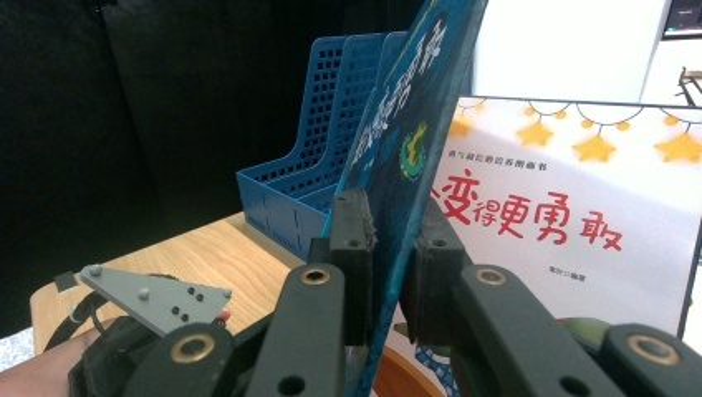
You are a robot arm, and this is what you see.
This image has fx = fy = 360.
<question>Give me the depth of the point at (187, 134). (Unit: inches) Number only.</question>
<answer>47.5</answer>
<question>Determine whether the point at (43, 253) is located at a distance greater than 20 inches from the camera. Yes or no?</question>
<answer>Yes.</answer>
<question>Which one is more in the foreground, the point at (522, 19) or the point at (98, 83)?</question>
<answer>point at (98, 83)</answer>
